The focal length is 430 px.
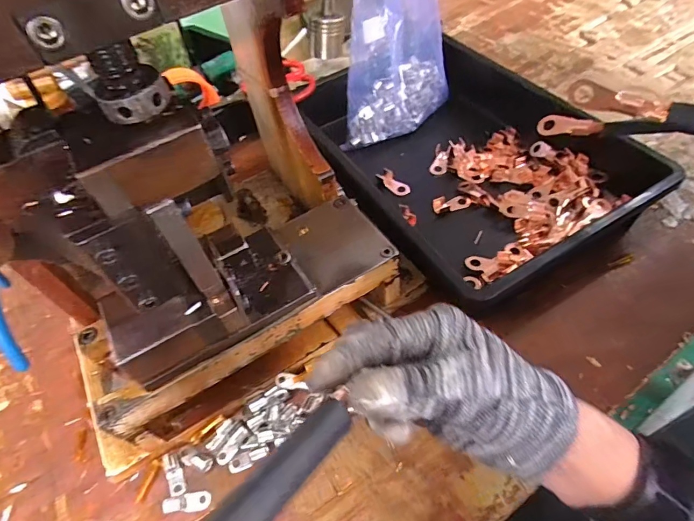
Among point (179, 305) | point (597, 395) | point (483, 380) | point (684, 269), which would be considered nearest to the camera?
point (483, 380)

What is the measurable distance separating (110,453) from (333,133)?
41.9 cm

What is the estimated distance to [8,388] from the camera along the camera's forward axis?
0.397 metres

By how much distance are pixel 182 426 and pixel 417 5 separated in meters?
0.482

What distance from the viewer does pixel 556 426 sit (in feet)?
0.678

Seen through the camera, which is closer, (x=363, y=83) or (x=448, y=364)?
(x=448, y=364)

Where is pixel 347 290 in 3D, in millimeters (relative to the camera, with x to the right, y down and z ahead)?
(0, 23, 329)

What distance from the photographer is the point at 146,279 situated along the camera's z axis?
0.214 m

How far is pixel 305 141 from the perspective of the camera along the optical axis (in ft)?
1.273

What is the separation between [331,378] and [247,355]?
0.135 meters

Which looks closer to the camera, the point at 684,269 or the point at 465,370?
the point at 465,370

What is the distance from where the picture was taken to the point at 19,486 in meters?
0.343

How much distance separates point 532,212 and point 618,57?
1.265 ft

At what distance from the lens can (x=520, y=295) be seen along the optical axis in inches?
15.40

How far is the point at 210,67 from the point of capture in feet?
1.917

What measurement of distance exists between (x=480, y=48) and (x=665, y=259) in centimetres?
44.4

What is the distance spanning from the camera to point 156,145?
182 mm

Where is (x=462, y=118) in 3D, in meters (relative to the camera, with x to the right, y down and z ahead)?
(0.161, -0.197, 0.593)

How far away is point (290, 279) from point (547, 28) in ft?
2.162

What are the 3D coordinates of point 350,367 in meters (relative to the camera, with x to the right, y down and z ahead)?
(0.002, 0.051, 0.203)

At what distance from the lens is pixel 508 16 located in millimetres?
733

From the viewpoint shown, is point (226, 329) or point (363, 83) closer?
point (226, 329)

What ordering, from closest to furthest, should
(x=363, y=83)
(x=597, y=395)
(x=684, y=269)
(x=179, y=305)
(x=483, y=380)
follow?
(x=483, y=380) < (x=179, y=305) < (x=597, y=395) < (x=684, y=269) < (x=363, y=83)
